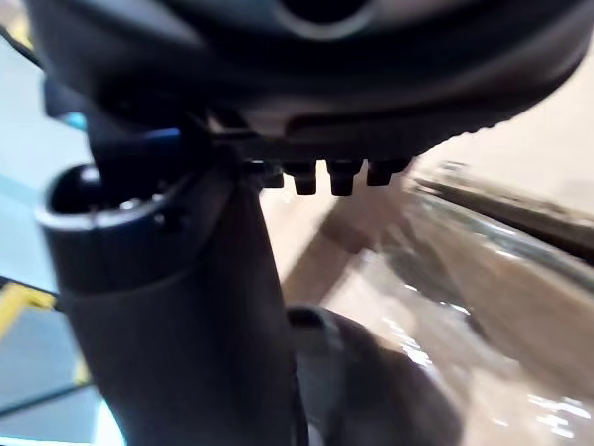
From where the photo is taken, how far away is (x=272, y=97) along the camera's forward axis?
2.04 inches

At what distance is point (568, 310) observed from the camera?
104mm

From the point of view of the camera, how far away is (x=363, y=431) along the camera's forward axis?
0.098 metres

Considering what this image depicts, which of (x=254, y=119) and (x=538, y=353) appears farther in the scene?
(x=538, y=353)

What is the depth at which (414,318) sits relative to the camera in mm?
144

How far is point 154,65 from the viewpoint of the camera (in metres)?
0.047

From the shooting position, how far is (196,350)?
2.16 inches

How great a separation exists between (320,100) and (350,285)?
0.150 metres

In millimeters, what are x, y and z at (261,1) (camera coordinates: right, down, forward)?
(-5, -30, 41)

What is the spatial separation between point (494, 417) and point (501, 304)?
0.133 ft

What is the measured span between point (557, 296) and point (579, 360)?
2.2cm

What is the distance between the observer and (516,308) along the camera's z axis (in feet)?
0.379

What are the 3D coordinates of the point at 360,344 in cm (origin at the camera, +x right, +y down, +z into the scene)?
(2.6, 4.9, 12.2)

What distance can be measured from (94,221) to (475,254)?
0.144 metres

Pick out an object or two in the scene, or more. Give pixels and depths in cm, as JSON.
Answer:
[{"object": "housing", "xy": [369, 398], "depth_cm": 10.7}]

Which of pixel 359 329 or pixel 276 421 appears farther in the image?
pixel 359 329

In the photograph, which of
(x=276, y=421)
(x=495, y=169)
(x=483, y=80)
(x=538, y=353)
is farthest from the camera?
(x=495, y=169)

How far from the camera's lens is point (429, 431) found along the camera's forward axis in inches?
4.26
